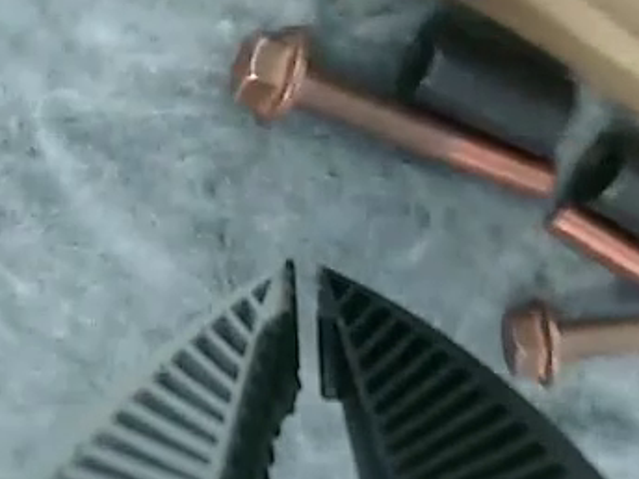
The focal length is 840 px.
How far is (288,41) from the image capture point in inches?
6.46

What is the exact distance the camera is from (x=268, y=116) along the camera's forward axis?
167 millimetres

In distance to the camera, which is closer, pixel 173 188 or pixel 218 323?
pixel 218 323

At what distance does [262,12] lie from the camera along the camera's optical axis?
172 mm

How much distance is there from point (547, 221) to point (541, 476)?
0.103 metres

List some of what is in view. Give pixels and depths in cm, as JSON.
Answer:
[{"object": "black sleeve", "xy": [493, 80], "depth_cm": 17.1}, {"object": "copper bolt", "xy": [353, 108], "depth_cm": 17.0}]

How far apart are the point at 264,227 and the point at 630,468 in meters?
0.105

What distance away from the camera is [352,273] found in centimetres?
18.3

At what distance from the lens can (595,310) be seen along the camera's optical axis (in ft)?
0.626

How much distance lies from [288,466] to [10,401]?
59mm

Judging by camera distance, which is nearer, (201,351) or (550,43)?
(201,351)

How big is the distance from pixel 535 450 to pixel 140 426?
46mm

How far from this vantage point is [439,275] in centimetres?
18.5

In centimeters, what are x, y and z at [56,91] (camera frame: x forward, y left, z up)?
(16.9, 5.2, 2.9)

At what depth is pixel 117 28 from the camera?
0.169 meters

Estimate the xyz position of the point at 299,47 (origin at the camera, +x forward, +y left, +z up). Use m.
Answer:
(0.164, 0.004, 0.038)

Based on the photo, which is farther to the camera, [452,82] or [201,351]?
[452,82]

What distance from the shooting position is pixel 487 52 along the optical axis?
172mm
